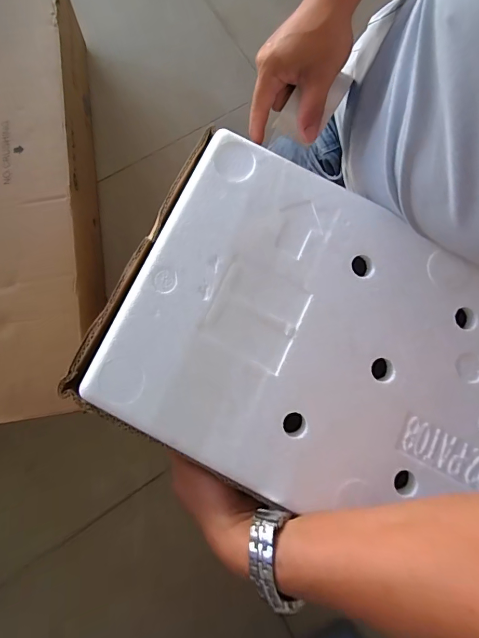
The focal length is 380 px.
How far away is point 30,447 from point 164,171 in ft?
2.10

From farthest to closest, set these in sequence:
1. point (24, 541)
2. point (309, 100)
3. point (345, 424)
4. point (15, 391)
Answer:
point (24, 541)
point (15, 391)
point (345, 424)
point (309, 100)

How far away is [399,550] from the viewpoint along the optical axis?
32.2 centimetres

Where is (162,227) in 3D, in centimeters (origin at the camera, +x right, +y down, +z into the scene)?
(-7.6, -9.4, 35.5)

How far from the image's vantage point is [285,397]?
0.38 m

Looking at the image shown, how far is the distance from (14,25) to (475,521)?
0.86 m

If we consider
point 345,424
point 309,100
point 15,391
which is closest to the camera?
point 309,100

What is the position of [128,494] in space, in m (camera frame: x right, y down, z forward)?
(-0.226, 0.315, 0.839)

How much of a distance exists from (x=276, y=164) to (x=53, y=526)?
809 mm

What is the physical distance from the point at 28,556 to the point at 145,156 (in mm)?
830

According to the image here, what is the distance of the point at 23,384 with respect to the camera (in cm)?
54.5

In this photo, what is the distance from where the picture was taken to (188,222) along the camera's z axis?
346mm

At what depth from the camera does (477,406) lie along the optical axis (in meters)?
0.41

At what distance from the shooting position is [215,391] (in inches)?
14.19

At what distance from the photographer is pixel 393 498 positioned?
0.40 m

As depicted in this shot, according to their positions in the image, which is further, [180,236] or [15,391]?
[15,391]

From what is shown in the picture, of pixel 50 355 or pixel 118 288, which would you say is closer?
pixel 118 288

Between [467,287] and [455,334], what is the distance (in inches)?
1.80

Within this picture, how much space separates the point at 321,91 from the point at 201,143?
12.8 cm

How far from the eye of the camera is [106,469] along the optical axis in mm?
818

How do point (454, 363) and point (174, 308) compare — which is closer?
point (174, 308)

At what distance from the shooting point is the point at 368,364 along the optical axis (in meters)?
0.39

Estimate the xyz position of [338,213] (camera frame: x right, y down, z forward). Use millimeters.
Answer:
(93, -109, 370)
